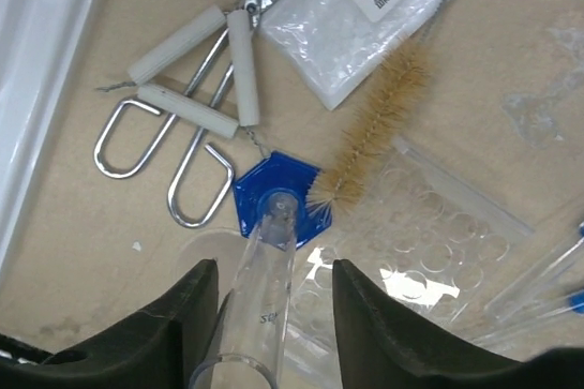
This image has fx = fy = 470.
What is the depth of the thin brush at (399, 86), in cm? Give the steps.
True size ≈ 2.8 cm
Edges: (374, 71), (420, 99)
Apparent size = √((420 - 374)² + (99 - 71)²) = 54 px
Distance = focal length × true size / apparent size = 470 × 2.8 / 54 = 24.4 cm
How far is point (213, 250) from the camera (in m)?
0.273
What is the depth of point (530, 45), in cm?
22.5
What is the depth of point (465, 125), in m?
0.239
